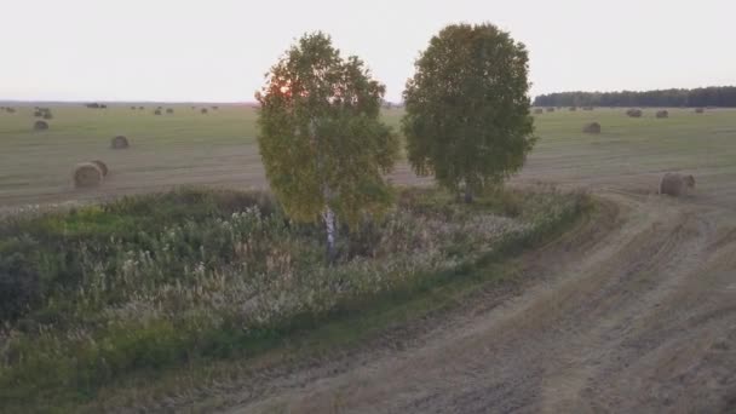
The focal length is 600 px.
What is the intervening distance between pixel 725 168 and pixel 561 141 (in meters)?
17.1

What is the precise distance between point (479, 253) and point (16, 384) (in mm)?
9961

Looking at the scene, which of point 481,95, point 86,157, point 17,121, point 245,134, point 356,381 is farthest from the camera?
point 17,121

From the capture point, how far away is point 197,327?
404 inches

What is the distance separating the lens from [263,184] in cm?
2711

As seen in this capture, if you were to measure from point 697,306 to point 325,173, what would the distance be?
814cm

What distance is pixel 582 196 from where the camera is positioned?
22.2 m

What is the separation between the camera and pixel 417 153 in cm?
2133

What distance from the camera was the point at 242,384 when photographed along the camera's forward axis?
876 centimetres

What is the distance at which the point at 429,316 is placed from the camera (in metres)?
11.3

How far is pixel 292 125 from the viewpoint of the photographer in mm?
13781

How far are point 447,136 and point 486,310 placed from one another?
10.3 metres

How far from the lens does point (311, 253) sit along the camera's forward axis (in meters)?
15.2

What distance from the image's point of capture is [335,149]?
1373 cm

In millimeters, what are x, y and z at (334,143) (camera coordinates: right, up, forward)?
(-755, 1442, 13680)

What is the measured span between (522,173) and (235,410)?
1021 inches

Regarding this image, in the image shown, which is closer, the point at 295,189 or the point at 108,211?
the point at 295,189

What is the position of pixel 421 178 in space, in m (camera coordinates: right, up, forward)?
(2.72, 1.43, 30.41)

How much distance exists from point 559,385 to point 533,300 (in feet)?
11.8

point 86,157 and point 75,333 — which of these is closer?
point 75,333

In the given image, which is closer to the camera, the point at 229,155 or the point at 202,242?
the point at 202,242

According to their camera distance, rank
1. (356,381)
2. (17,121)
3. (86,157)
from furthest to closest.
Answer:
(17,121)
(86,157)
(356,381)

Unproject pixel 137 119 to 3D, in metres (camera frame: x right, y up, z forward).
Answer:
(-29.76, 11.33, 77.81)
